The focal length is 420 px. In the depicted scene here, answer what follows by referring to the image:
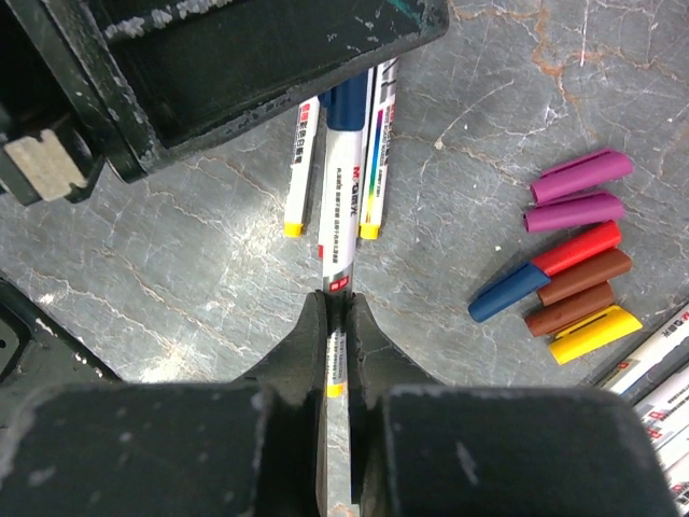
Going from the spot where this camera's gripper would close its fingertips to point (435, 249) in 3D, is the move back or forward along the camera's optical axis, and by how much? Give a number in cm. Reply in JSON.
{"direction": "forward", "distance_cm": 7.0}

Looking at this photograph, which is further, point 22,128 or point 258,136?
point 258,136

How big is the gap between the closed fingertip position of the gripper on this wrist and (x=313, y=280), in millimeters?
87

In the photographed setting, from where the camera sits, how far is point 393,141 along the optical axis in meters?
0.214

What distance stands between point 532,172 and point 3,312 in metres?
0.332

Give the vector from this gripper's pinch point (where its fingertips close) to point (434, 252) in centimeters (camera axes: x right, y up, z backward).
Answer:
(4.9, 2.1, -7.0)

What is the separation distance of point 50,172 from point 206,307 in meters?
0.194

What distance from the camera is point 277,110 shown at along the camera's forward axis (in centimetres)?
9.0

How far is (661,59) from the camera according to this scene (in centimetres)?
18.6

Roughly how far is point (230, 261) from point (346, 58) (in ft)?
0.547

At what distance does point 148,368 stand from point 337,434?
20.0cm

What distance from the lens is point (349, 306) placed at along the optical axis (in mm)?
132

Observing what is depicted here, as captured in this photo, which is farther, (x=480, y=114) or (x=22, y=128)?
(x=480, y=114)

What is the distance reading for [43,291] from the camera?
0.272 m

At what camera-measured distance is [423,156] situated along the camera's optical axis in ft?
0.697

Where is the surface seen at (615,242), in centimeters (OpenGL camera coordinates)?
(12.5, 0.8, -19.2)

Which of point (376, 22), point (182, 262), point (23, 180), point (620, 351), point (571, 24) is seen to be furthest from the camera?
point (182, 262)

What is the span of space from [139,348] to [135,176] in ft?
0.721

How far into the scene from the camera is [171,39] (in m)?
0.080

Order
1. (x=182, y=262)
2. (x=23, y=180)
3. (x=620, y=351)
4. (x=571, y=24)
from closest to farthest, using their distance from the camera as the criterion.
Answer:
(x=23, y=180) < (x=571, y=24) < (x=620, y=351) < (x=182, y=262)

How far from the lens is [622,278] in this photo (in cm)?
20.4

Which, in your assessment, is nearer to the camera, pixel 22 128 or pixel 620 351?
pixel 22 128

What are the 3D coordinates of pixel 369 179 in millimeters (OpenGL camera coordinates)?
(13, 40, -209)

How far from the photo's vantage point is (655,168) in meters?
0.194

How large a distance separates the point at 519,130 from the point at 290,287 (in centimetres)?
14.4

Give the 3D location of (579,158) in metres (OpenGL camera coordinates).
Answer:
(0.110, 0.047, -0.195)

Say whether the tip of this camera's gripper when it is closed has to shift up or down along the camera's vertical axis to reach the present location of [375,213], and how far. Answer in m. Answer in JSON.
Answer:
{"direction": "up", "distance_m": 0.040}
